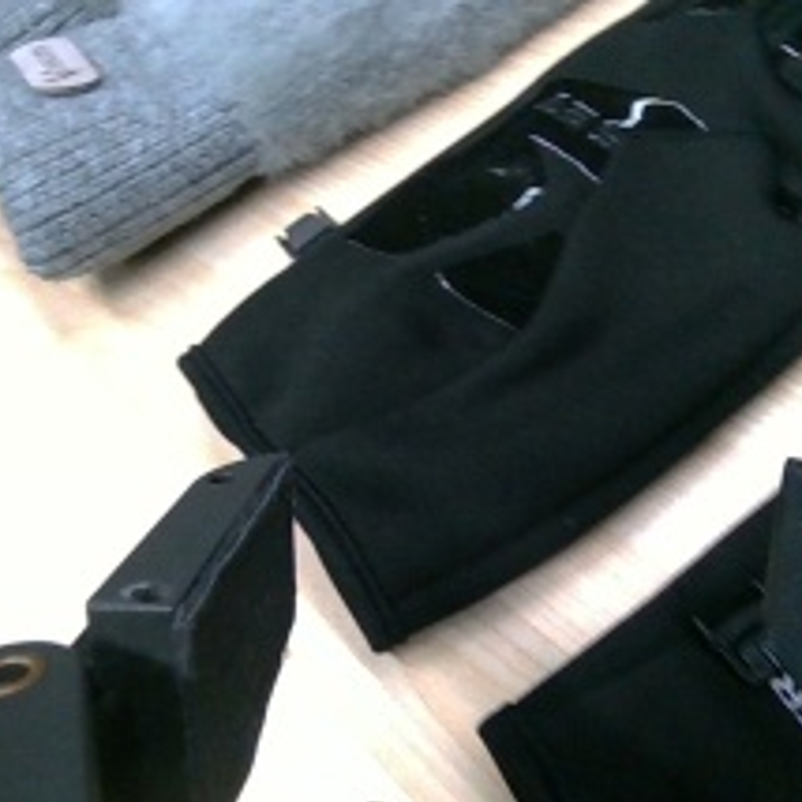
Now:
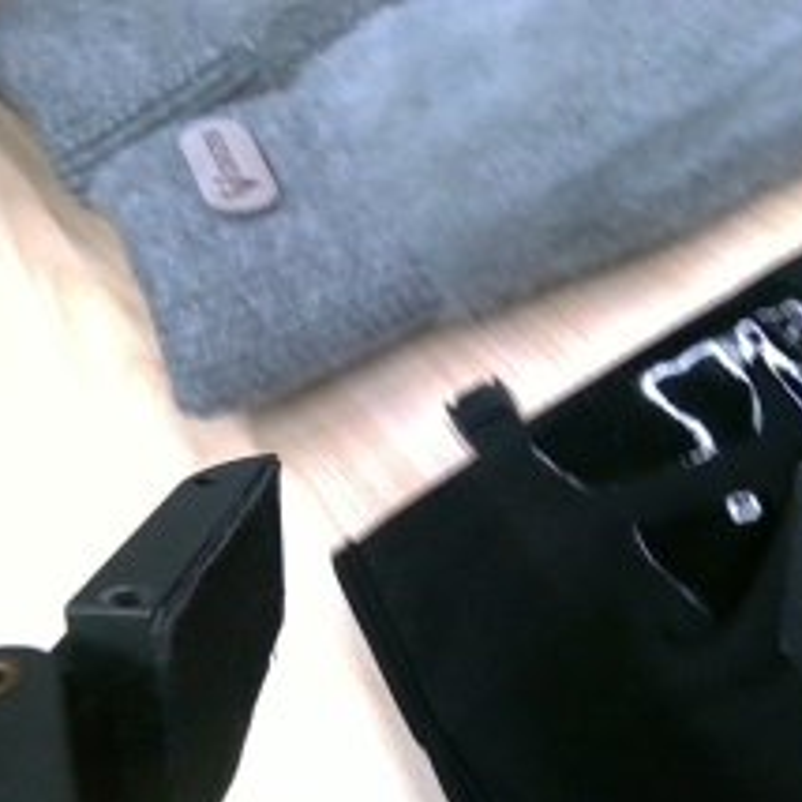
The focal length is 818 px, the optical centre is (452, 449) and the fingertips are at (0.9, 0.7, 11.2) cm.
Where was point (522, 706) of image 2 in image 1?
[345, 416]
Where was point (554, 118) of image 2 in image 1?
out of view
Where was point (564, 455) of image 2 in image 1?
[376, 239]
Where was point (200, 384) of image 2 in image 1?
[40, 234]
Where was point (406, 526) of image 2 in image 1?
[239, 317]
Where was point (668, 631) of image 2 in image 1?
[475, 342]
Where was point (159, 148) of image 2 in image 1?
out of view
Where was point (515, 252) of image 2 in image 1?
[312, 88]
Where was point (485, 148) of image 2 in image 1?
[274, 6]
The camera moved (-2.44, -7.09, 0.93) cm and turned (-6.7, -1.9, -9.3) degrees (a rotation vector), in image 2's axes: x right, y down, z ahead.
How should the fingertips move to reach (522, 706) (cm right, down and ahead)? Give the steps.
Same point in image 1: (345, 416)
Lens distortion: small
Corrected for the turn = (345, 416) rotated by (6.7, 1.9, 9.3) degrees = (386, 305)
Shift in y = 305 - 706 = -401 px
Pixels from centre = 305 - 449 = -144 px
Depth = (focal length × move down - pixels from centre × move ahead) / shift = (818 × (-7.09) - (-144) × 0.93) / (-401) = (-5799.62 - (-133.92)) / (-401) = -5665.7 / (-401) = 14.1 cm
Right of the camera = (x - centre x) × depth / focal length = (522 - 452) × 14.1 / 818 = 1.2 cm
Down from the camera = (y - centre y) × depth / focal length = (706 - 449) × 14.1 / 818 = 4.4 cm
From the fingertips = (right, down, depth) - fingertips = (1.2, 4.4, 14.1) - (0.9, 0.7, 11.2) = (0.3, 3.7, 2.9) cm
Would closing now pinch that exact spot? no
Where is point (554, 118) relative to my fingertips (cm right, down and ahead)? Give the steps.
Same point in image 1: out of view, so can't triangulate
Depth ≈ 17.7 cm
Right of the camera = (x - centre x) × depth / focal length = (554 - 452) × 17.7 / 818 = 2.2 cm
Down from the camera = (y - centre y) × depth / focal length = (118 - 449) × 17.7 / 818 = -7.2 cm
From the fingertips = (right, down, depth) - fingertips = (2.2, -7.2, 17.7) - (0.9, 0.7, 11.2) = (1.3, -7.9, 6.5) cm
Would closing now pinch that exact spot? no
